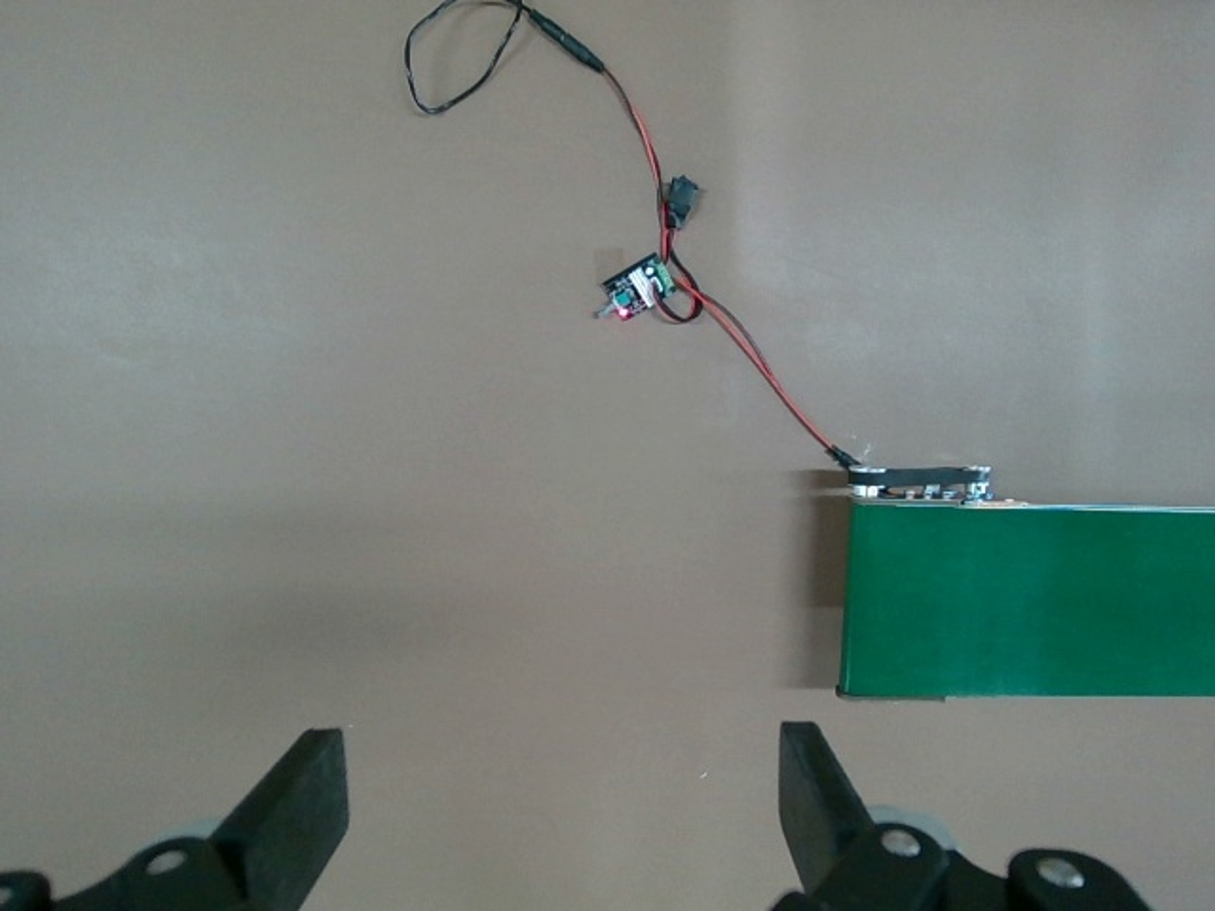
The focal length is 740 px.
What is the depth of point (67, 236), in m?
0.566
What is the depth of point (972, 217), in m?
0.595
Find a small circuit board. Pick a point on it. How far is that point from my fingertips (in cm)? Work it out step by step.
Where the fingertips would meet: pixel (567, 742), depth ≈ 16.4 cm
Small circuit board: pixel (635, 289), depth ≈ 58.0 cm
Ahead = object depth - fingertip depth = 58.0 - 16.4 = 41.6 cm
Right of the fingertips ≈ 2.7 cm
Down from the fingertips ≈ -20.0 cm
Distance = √(ahead² + right² + down²) = √(41.6² + 2.7² + (-20.0)²) = 46.2 cm
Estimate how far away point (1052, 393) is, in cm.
61.4
